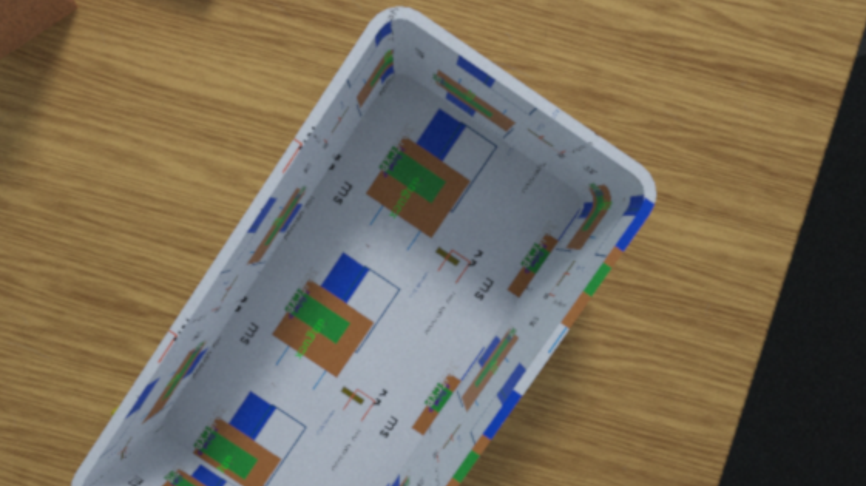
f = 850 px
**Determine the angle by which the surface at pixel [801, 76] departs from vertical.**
90 degrees

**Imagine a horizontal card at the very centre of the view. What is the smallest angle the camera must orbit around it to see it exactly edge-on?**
88 degrees

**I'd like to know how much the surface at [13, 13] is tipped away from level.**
90 degrees

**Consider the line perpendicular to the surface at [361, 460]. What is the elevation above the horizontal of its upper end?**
90 degrees

